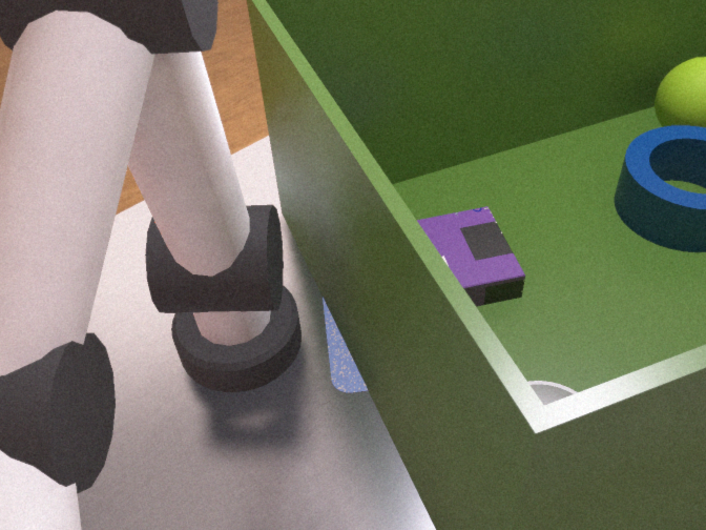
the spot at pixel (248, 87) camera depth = 199.9 centimeters.
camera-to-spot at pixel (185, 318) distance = 55.1 centimeters.
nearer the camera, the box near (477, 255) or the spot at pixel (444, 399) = The spot at pixel (444, 399).
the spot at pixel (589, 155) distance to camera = 71.3 centimeters.
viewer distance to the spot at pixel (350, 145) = 38.5 centimeters.
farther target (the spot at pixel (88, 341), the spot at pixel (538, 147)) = The spot at pixel (538, 147).
